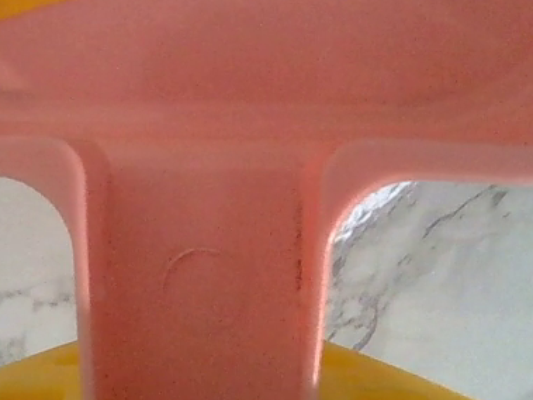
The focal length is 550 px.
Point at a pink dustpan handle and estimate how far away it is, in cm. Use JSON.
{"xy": [203, 311], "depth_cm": 6.0}
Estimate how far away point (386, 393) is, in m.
0.072
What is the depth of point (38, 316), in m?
0.151
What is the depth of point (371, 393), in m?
0.072
